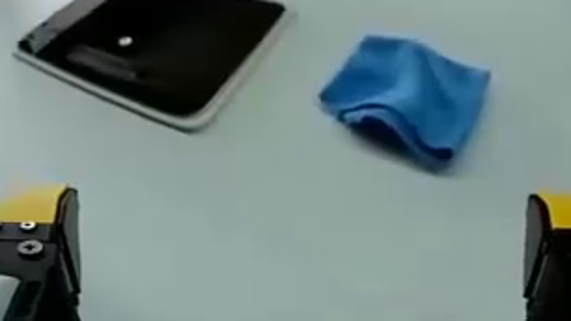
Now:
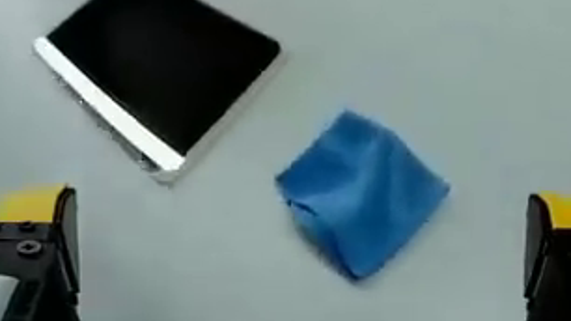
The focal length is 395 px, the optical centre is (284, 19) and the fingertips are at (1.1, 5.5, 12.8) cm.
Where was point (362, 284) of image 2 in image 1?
[440, 169]
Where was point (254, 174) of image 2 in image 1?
[289, 103]
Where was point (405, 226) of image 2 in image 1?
[469, 107]
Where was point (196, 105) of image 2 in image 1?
[214, 60]
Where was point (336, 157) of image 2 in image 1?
[371, 71]
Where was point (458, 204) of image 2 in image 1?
[500, 94]
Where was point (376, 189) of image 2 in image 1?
[427, 81]
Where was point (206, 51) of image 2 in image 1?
[212, 21]
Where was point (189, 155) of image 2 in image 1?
[217, 98]
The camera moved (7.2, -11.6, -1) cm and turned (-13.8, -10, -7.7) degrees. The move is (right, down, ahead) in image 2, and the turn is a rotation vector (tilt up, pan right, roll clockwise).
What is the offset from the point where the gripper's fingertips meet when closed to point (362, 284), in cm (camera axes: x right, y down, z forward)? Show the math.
Match in image 1: (440, 169)
Lens distortion: too large to triangulate
Depth ≈ 21.2 cm
Right of the camera ≈ 5.1 cm
Down from the camera ≈ 17.3 cm
Offset = (right, down, depth) − fingertips = (5.1, 17.3, 21.2) − (1.1, 5.5, 12.8) = (4.0, 11.8, 8.4) cm
Would closing now pinch that exact spot? no
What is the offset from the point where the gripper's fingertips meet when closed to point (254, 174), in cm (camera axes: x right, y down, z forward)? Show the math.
Match in image 1: (289, 103)
Lens distortion: small
With the camera's turn undone = (289, 103) rotated by (13.8, 10, 7.7) degrees = (353, 12)
Disparity in y = 12 − 174 = -162 px
Pixels from centre = 12 − 19 = -7 px
Depth = (focal length × move down − pixels from centre × move ahead) / disparity = (395 × (-11.6) − (-7) × (-1)) / (-162) = (-4582 − 7) / (-162) = -4589 / (-162) = 28.3 cm
Right of the camera ≈ -2.3 cm
Down from the camera ≈ 11.7 cm
Offset = (right, down, depth) − fingertips = (-2.3, 11.7, 28.3) − (1.1, 5.5, 12.8) = (-3.4, 6.2, 15.5) cm
Would closing now pinch that exact spot? no
